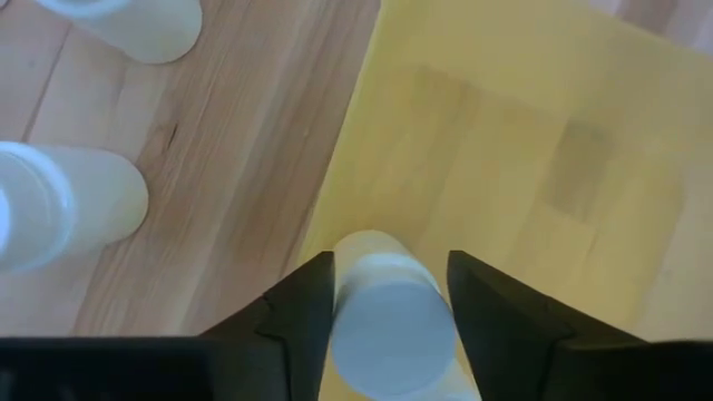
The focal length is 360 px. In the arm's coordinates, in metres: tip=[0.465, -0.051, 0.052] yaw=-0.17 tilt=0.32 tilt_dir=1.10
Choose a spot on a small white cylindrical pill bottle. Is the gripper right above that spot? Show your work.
Small white cylindrical pill bottle: at (388, 318)
Going straight down, the gripper lands at: (393, 264)
Offset right in the picture ≈ -0.005 m
Offset up in the picture ≈ -0.010 m
Picture right, in the arm's axes = (cos(yaw), sin(yaw)) = (cos(-0.17), sin(-0.17)) = (0.986, -0.169)
Picture up, in the arm's axes = (-sin(yaw), cos(yaw)) = (0.169, 0.986)
Move = offset right × picture right + offset up × picture up = -0.005 × (0.986, -0.169) + (-0.010) × (0.169, 0.986) = (-0.007, -0.009) m
Goal = tip + move = (0.465, -0.051) + (-0.007, -0.009) = (0.458, -0.060) m
Length of the move = √((-0.007)² + (-0.009)²) = 0.011 m
Lined up (within 0.02 m)? 0.011 < 0.02, so yes
